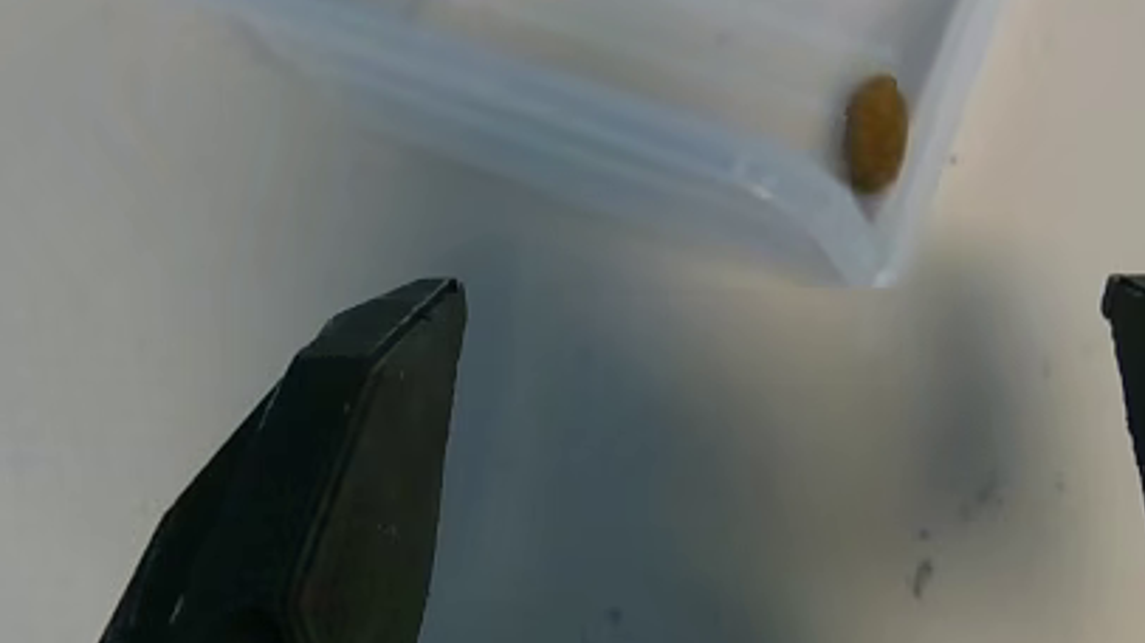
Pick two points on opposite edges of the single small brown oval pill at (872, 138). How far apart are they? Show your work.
True span: about 1.7 cm
Endpoints: (866, 201), (879, 75)
Span in pixels = sqrt((879 - 866)^2 + (201 - 75)^2) = 127 px
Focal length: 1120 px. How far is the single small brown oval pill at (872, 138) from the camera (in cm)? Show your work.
Depth = focal length * true span / span in pixels = 1120 * 1.7 / 127 = 15.0 cm
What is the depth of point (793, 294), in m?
0.142
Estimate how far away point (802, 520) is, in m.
0.130
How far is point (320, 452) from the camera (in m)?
0.087
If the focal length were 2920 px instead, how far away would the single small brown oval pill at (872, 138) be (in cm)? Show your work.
Depth = focal length * true span / span in pixels = 2920 * 1.7 / 127 = 39.1 cm
